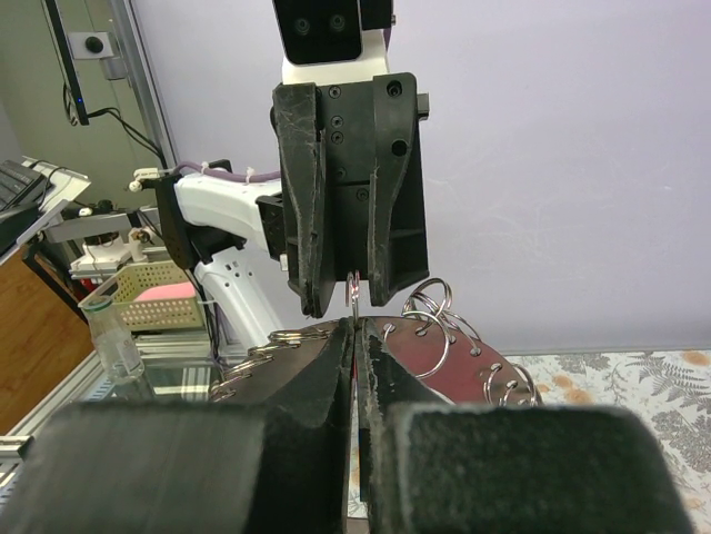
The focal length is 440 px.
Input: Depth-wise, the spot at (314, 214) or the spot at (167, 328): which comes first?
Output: The spot at (314, 214).
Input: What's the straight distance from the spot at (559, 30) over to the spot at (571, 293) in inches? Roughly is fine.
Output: 17 inches.
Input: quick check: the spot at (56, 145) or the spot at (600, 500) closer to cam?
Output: The spot at (600, 500).
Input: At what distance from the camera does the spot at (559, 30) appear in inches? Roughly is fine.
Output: 24 inches.
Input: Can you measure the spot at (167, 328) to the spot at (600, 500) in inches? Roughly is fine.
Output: 42 inches.
